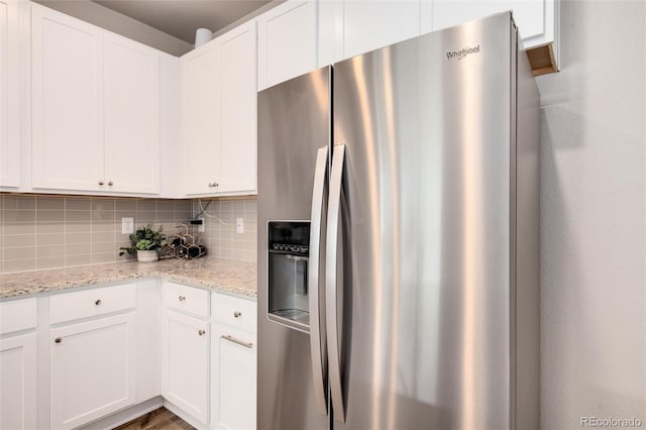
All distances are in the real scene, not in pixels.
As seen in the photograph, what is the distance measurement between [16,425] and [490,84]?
2.41m

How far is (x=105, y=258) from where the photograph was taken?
8.46 feet

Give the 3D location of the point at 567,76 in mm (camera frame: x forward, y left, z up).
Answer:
(1361, -914, 518)

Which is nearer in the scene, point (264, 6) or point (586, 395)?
point (586, 395)

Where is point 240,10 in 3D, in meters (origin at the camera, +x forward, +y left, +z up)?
(2.61, 0.59, 1.47)

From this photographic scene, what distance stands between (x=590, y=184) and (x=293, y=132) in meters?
1.09

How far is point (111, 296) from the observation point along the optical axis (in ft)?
6.72

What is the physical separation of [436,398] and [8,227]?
8.26ft

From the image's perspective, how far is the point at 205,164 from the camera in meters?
2.41

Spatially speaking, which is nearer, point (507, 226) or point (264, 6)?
point (507, 226)

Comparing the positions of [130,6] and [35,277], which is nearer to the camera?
[35,277]

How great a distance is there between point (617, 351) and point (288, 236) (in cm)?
122

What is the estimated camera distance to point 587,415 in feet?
4.33

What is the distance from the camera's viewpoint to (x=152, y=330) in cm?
222

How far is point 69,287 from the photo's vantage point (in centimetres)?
188

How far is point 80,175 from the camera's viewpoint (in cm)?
215

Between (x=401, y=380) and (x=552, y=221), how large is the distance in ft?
2.95

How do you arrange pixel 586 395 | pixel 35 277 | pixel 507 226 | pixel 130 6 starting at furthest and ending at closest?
pixel 130 6, pixel 35 277, pixel 586 395, pixel 507 226

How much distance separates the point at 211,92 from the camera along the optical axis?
2.36 metres

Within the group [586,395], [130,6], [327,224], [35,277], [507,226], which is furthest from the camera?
[130,6]

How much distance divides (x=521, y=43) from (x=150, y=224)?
2.63 m

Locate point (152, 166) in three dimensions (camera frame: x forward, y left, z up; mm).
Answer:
(2492, 1163, 335)

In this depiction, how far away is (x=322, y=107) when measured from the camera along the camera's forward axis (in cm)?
115
